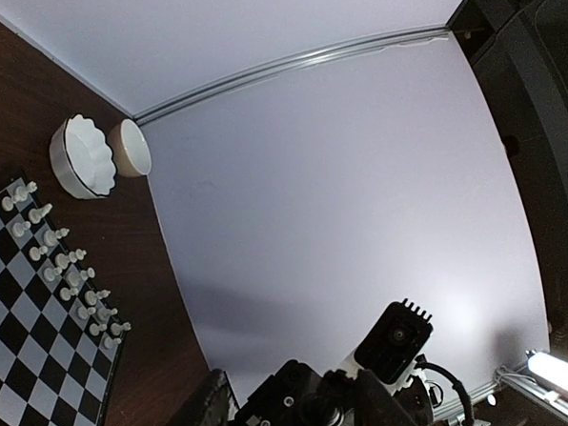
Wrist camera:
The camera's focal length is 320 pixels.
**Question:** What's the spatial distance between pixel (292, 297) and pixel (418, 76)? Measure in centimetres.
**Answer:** approx. 69.2 centimetres

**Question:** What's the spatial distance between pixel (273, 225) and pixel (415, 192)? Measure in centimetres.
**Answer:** approx. 36.9 centimetres

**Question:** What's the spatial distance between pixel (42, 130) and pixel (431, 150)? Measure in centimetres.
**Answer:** approx. 84.5 centimetres

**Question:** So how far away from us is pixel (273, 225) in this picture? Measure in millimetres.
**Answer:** approx. 774 millimetres

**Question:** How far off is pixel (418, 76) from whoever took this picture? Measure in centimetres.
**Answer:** approx. 79.7 centimetres

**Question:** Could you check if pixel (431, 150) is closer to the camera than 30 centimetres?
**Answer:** no

